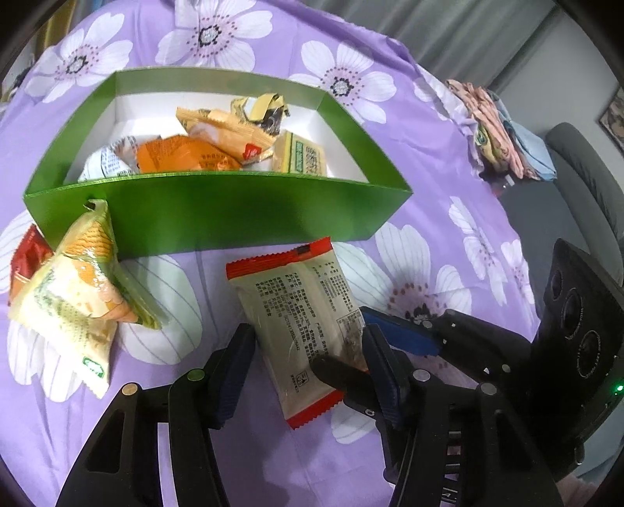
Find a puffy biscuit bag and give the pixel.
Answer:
[78,289]

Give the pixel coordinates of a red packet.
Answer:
(27, 261)

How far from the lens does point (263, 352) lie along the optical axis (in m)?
0.11

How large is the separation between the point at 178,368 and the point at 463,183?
0.72 metres

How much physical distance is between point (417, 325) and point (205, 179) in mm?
142

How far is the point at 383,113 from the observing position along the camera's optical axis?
438mm

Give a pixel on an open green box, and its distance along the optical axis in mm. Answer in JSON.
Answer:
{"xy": [218, 211], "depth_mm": 125}

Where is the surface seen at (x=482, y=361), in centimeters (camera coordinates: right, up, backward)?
(10.2, -5.7, -10.7)

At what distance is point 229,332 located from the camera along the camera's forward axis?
136 mm

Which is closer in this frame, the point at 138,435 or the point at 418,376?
the point at 138,435

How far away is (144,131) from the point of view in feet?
0.60

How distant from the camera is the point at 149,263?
0.13 metres

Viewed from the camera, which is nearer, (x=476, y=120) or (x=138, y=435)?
(x=138, y=435)

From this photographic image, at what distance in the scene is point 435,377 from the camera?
0.07m

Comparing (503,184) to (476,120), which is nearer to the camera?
(476,120)

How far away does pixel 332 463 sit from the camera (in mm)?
110

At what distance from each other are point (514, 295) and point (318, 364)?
53.8cm

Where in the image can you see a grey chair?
[577, 176]

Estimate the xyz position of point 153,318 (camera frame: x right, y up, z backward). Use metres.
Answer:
(-0.083, -0.028, -0.106)

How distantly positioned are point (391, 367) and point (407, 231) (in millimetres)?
224

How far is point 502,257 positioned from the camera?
0.46 meters
